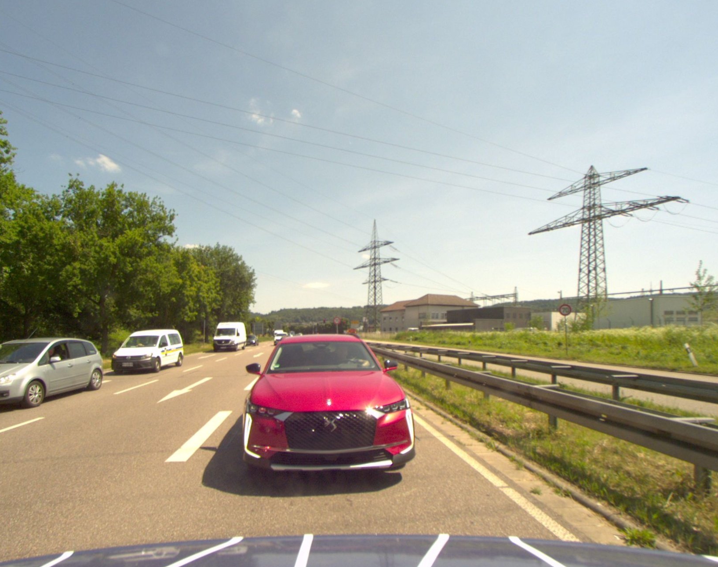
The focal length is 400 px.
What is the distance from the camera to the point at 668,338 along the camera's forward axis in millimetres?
26425

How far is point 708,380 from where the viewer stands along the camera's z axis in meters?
15.9

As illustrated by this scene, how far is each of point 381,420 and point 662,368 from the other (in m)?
20.1

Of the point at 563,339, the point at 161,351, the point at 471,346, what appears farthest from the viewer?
the point at 471,346

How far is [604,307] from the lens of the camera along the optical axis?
138 ft

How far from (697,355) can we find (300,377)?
71.1 ft

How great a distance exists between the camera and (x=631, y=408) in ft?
26.8

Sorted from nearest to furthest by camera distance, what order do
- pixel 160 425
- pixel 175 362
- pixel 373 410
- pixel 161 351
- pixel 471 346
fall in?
1. pixel 373 410
2. pixel 160 425
3. pixel 161 351
4. pixel 175 362
5. pixel 471 346

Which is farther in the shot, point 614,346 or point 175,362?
point 614,346

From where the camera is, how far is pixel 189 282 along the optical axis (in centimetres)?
3113

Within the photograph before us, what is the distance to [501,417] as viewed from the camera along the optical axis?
680 centimetres

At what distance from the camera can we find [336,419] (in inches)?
145

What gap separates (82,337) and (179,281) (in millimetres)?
14373

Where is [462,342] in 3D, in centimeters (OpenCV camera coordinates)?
(1095, 659, 4530)

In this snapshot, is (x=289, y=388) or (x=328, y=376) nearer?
(x=289, y=388)

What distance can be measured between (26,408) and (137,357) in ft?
23.4

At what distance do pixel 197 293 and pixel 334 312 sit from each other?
515 inches

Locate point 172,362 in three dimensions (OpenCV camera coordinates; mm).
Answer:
(-8562, 3555, 16985)

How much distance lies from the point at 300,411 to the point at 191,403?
6.39 meters

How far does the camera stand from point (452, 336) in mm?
51508

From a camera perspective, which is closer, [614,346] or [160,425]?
[160,425]

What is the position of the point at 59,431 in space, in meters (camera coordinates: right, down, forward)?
(-5.35, 2.60, 6.22)

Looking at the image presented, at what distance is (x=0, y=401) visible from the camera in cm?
711
